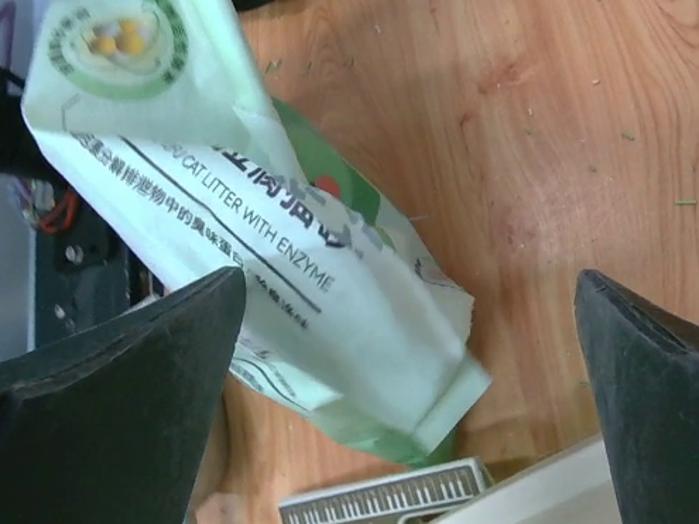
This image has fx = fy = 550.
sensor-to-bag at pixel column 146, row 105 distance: 19.8 centimeters.
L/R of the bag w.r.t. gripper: Left.
